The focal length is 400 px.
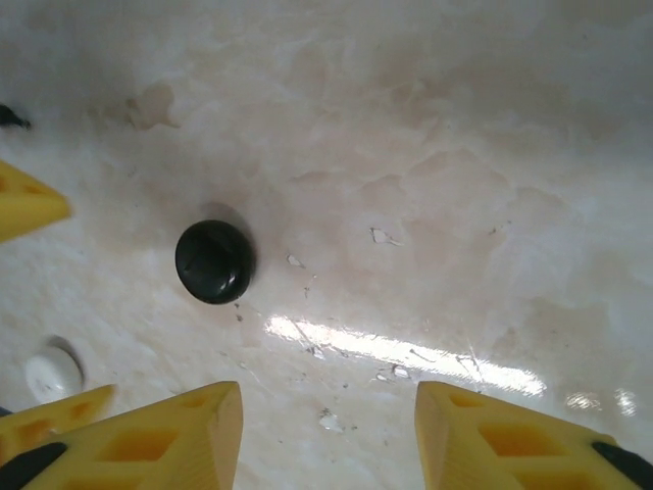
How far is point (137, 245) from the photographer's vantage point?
270mm

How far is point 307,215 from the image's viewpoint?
214 mm

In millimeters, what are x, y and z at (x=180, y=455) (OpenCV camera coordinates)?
(-22, 32, 61)

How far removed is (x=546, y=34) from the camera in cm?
15.6

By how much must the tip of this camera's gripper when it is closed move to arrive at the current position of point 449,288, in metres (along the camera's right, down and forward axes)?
(0.058, -0.017, 0.098)

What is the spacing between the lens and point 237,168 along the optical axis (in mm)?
226

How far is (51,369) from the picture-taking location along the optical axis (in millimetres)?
311

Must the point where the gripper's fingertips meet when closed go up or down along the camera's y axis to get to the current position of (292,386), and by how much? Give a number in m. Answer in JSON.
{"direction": "down", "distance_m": 0.047}

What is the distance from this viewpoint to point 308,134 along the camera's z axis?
205mm

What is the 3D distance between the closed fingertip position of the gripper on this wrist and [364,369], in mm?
130

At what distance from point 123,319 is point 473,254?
24.5 centimetres

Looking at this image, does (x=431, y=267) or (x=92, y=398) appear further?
(x=431, y=267)

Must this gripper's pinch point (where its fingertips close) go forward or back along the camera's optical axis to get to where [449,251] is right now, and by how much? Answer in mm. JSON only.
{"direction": "forward", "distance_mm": 94}

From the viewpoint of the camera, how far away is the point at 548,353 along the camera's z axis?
0.18m

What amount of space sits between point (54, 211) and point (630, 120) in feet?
0.77

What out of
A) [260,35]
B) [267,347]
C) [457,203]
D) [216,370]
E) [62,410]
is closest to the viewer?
[62,410]

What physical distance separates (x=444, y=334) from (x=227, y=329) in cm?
13.3

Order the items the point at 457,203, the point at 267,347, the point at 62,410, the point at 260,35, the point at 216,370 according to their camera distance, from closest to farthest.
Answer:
the point at 62,410 → the point at 457,203 → the point at 260,35 → the point at 267,347 → the point at 216,370

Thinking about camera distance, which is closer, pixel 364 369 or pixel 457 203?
pixel 457 203

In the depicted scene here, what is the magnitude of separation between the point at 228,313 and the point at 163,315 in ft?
0.18

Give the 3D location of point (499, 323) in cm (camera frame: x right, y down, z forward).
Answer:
(8.0, 3.4, 18.5)

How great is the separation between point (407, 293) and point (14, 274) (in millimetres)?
333

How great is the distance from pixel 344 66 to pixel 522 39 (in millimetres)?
77

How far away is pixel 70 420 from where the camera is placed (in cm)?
14.0

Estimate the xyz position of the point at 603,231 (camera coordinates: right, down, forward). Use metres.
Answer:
(0.112, -0.007, 0.161)

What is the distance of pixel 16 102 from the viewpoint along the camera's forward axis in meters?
0.29

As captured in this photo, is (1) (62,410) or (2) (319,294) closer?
(1) (62,410)
